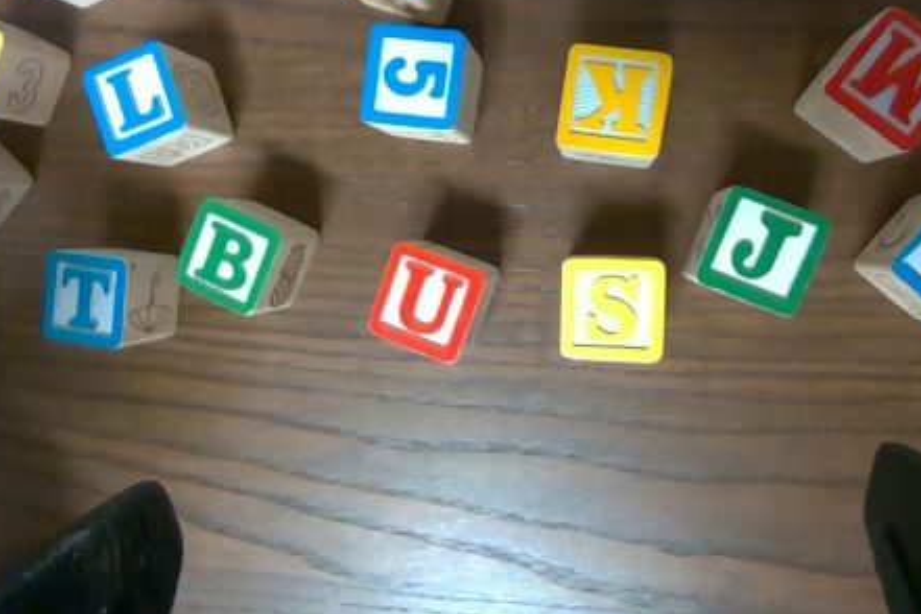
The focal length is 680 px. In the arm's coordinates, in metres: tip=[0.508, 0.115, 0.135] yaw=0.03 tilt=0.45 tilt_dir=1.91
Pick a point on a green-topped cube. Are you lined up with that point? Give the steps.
Green-topped cube: pixel (754, 255)
Spot straight below the gripper: (561, 379)
Offset right in the image ≈ 0.057 m
Offset up in the image ≈ 0.041 m
Image right, in the arm's axes = (cos(yaw), sin(yaw)) = (cos(0.03), sin(0.03)) = (1.000, 0.030)
Image up, in the arm's axes = (-sin(yaw), cos(yaw)) = (-0.030, 1.000)
Move = offset right × image right + offset up × image up = 0.057 × (1.000, 0.030) + 0.041 × (-0.030, 1.000) = (0.056, 0.043) m
Target = tip + move = (0.508, 0.115) + (0.056, 0.043) = (0.564, 0.158) m
Length of the move = √(0.056² + 0.043²) = 0.071 m
Lined up (within 0.02 m)? 0.071 ≥ 0.02, so no
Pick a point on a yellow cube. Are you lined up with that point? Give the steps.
Yellow cube: pixel (612, 322)
Spot straight below the gripper: (561, 379)
Offset right in the image ≈ 0.018 m
Offset up in the image ≈ 0.021 m
Image right, in the arm's axes = (cos(yaw), sin(yaw)) = (cos(0.03), sin(0.03)) = (1.000, 0.030)
Image up, in the arm's axes = (-sin(yaw), cos(yaw)) = (-0.030, 1.000)
Move = offset right × image right + offset up × image up = 0.018 × (1.000, 0.030) + 0.021 × (-0.030, 1.000) = (0.017, 0.022) m
Target = tip + move = (0.508, 0.115) + (0.017, 0.022) = (0.525, 0.137) m
Length of the move = √(0.017² + 0.022²) = 0.028 m
Lined up (within 0.02 m)? 0.028 ≥ 0.02, so no
